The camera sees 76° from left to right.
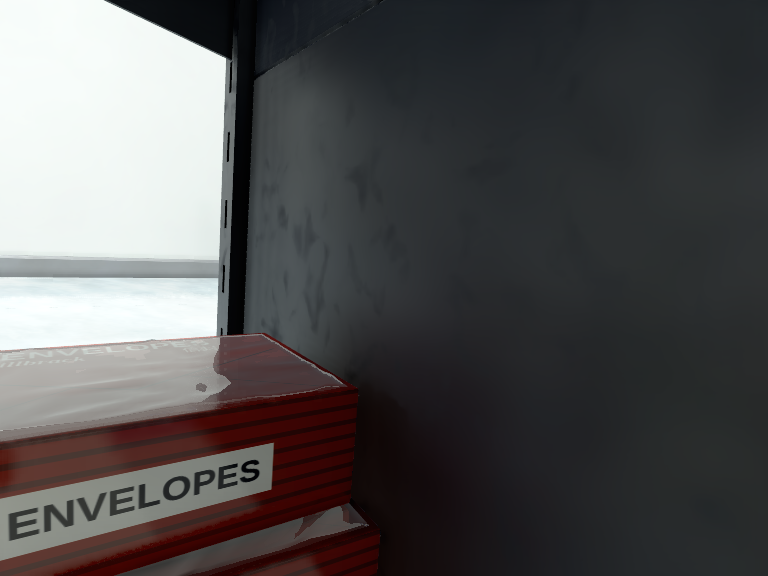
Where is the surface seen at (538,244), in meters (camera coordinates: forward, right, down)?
(0.144, 0.045, -0.013)

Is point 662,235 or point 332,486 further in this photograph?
point 332,486

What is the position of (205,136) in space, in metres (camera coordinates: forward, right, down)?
(2.582, -0.942, -0.800)

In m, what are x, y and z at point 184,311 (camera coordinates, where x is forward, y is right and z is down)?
(1.778, -0.725, 0.085)

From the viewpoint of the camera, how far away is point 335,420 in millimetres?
188

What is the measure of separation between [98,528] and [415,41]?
0.200 metres

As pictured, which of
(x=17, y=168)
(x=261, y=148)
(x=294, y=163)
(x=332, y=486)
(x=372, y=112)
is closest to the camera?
(x=332, y=486)

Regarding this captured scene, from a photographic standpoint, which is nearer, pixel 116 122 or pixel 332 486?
pixel 332 486

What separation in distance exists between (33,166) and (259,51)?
7.932 feet

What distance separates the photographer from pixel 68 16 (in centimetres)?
219.3

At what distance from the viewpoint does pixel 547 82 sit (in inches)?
5.54

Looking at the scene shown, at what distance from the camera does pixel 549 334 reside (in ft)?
0.461

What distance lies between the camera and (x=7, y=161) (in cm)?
215.4

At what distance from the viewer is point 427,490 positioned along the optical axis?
188mm

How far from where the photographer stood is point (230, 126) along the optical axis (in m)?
0.362

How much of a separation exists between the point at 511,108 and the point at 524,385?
0.085m

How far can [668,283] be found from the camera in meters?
0.113

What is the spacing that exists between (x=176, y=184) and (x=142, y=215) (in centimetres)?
23.3

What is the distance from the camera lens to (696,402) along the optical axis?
0.108 meters

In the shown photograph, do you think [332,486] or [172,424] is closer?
[172,424]

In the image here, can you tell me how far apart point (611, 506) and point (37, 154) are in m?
2.721

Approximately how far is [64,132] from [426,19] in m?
2.614

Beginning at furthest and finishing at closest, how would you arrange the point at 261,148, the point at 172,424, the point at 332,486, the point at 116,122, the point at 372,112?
the point at 116,122, the point at 261,148, the point at 372,112, the point at 332,486, the point at 172,424
